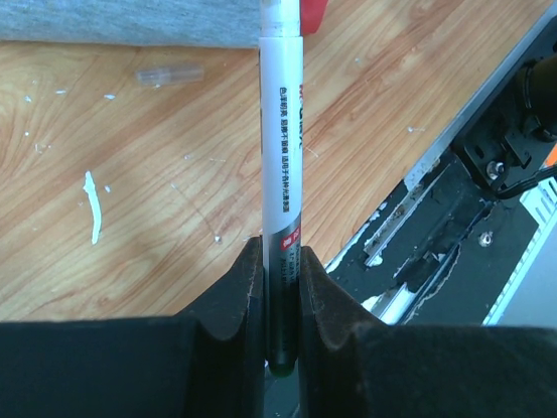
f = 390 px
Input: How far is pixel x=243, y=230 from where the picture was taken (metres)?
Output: Pixel x=243, y=230 has a depth from the camera of 0.215 m.
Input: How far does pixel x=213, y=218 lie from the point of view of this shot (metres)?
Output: The depth of pixel x=213, y=218 is 0.209 m.
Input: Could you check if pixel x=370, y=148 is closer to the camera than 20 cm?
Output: No
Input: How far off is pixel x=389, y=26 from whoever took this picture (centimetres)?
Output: The distance from the camera to pixel x=389, y=26 is 26.8 cm.
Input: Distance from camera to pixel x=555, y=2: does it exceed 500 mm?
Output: No
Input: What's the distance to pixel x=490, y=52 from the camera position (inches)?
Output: Pixel x=490, y=52 lies at roughly 12.1 in from the camera.
